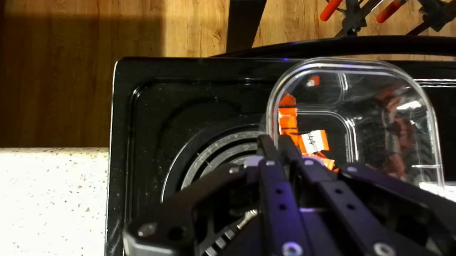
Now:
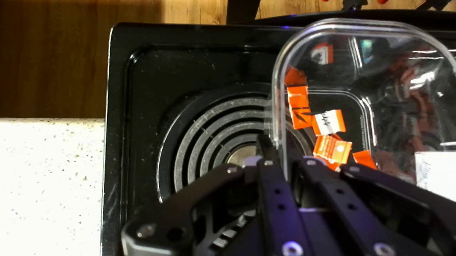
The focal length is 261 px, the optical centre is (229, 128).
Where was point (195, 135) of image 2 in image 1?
[199, 169]
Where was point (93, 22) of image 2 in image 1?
[94, 37]
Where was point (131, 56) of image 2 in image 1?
[135, 90]
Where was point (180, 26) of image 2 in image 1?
[184, 60]
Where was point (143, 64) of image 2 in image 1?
[147, 97]
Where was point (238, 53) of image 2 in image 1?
[240, 85]
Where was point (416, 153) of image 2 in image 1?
hidden
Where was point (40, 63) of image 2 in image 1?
[41, 78]
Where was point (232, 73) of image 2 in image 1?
[235, 105]
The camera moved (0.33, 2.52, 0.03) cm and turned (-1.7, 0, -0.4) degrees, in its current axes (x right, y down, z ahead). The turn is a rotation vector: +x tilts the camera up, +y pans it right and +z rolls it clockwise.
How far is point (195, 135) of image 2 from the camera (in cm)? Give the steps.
In image 1: (199, 169)
Lens distortion: small
With the camera's turn undone = (199, 169) rotated by (1.7, 0, 0.4) degrees = (199, 161)
Shift in y = 161 − 135 = 26 px
Pixels from centre = 161 − 128 = 33 px
Depth = (focal length × move down − pixels from centre × move ahead) / shift = (261 × 2.52 − 33 × 0.03) / 26 = (657.72 − 0.99) / 26 = 656.73 / 26 = 25.3 cm
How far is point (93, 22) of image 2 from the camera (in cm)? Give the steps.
In image 1: (94, 37)
Lens distortion: small
With the camera's turn undone = (94, 37) rotated by (1.7, 0, 0.4) degrees = (93, 27)
Shift in y = 27 − 22 = 5 px, too small to triangulate
Estimated depth ≈ 120.6 cm
